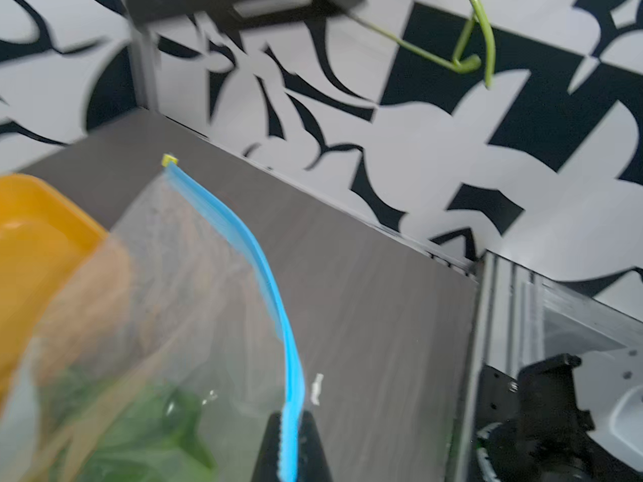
Q1. Ranking the spot at <57, 124> and the spot at <555, 381> by distance from the camera, which comes out farther?
A1. The spot at <57, 124> is further.

Q2. Distance from camera to the spot at <487, 367>: does it exceed 40 inches?
A2. nope

Q3. Guess how far the spot at <556, 150> is from the lens. Measure in inches.
A3. Maybe 19.2 inches.

Q4. Need depth of the spot at <405, 465> from the camera. Measure in inches.
A4. Close to 14.4 inches.

Q5. Does the spot at <589, 119> appear deeper in the image than the spot at <414, 457>?
A5. yep

Q6. Taking depth into account, what's the distance between the spot at <589, 119> and the spot at <556, 150> in inches?
A6. I get 1.8 inches.

